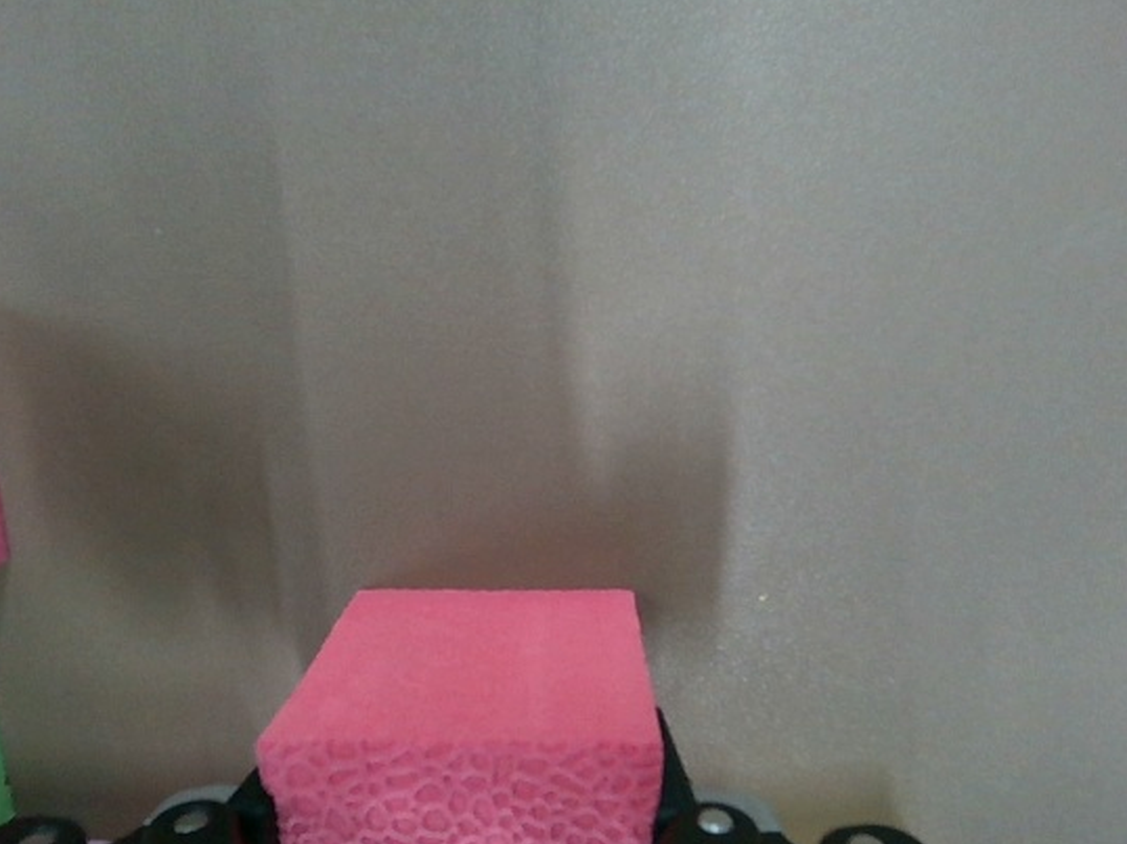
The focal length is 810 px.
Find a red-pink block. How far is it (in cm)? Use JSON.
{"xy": [463, 750], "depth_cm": 11.7}
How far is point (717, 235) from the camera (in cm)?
15.7
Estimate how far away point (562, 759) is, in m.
0.116
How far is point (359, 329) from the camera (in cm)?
16.4
